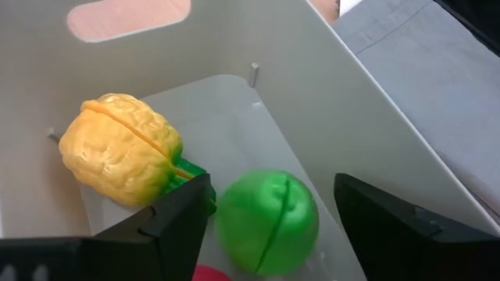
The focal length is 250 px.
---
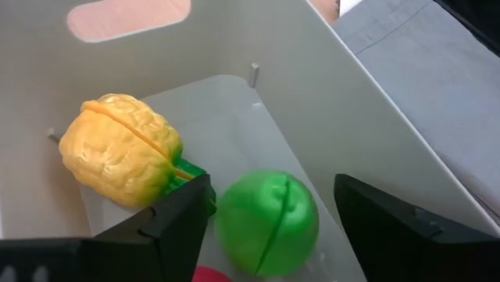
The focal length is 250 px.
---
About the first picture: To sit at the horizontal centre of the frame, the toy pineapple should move right.
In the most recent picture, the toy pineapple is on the left.
